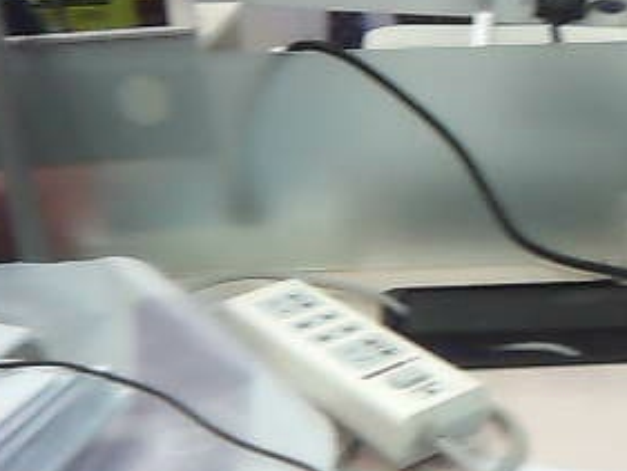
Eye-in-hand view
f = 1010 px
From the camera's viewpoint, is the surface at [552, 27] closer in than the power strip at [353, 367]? no
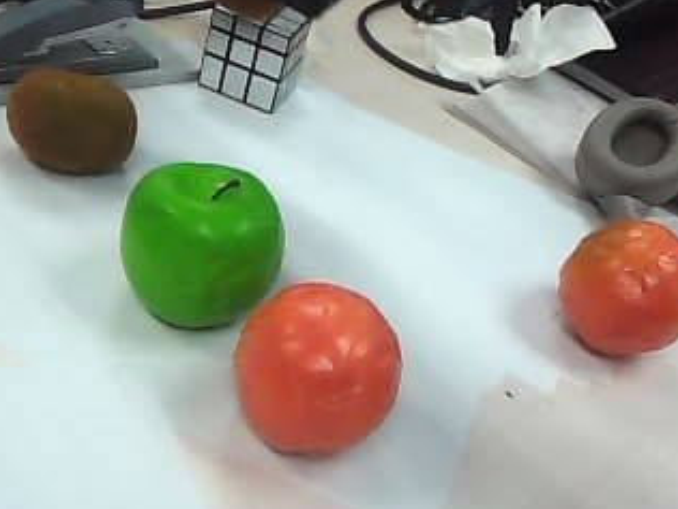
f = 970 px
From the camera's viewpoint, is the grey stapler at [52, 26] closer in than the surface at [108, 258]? no
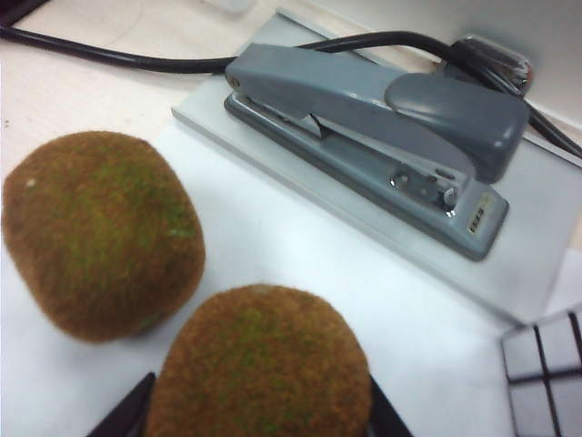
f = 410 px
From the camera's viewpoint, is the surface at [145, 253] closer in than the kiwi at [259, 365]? no
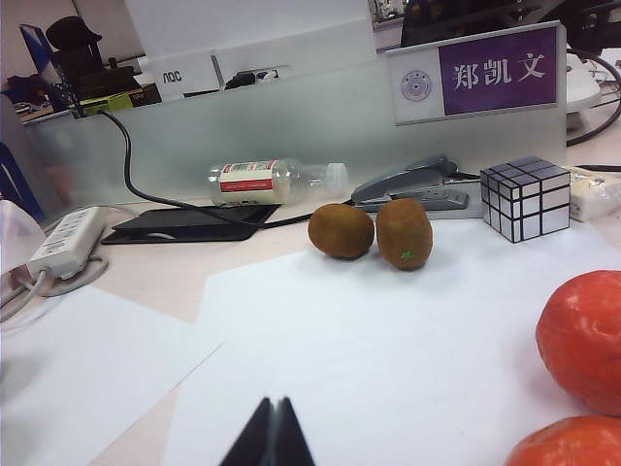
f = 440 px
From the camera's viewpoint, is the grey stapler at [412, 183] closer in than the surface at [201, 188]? yes
